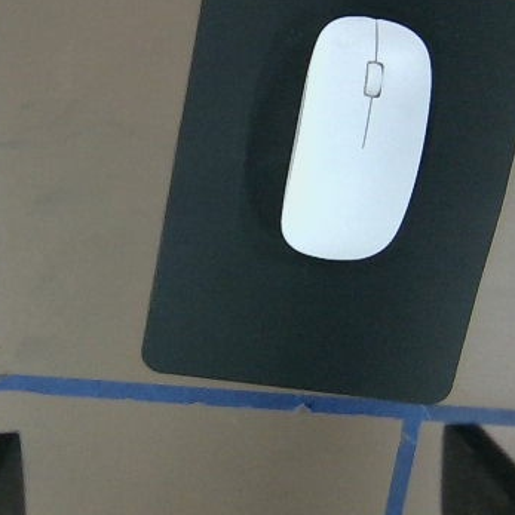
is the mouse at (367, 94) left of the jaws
no

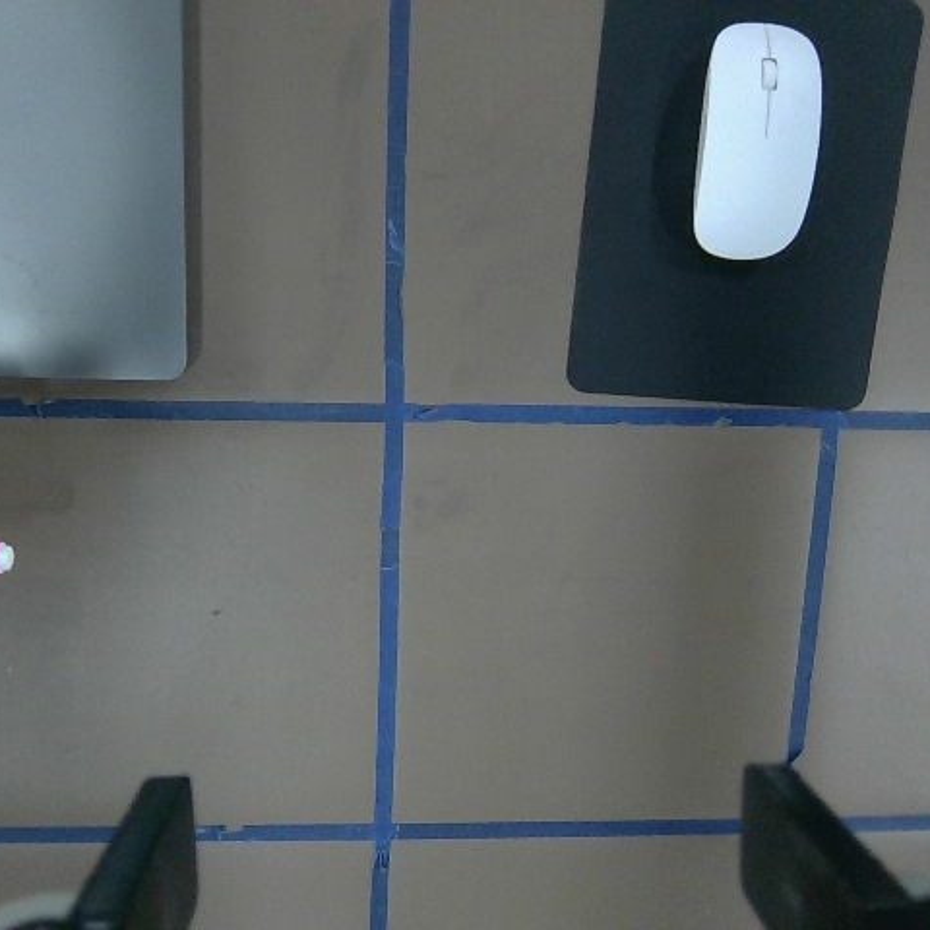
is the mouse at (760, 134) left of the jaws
no

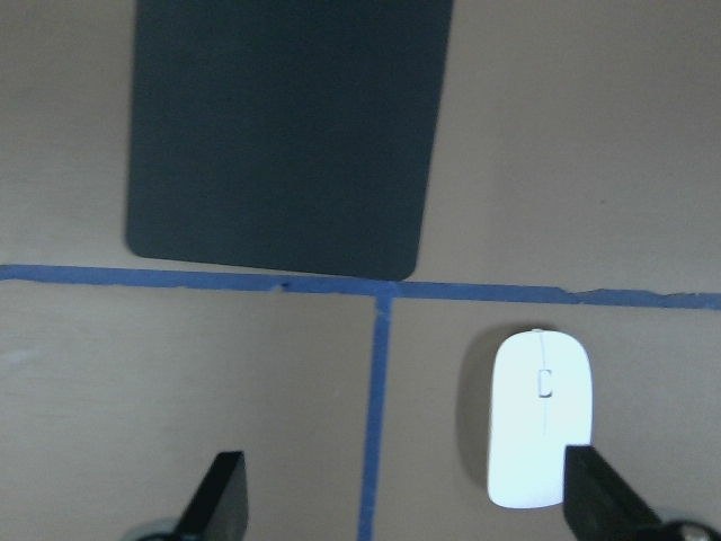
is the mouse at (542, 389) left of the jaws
no

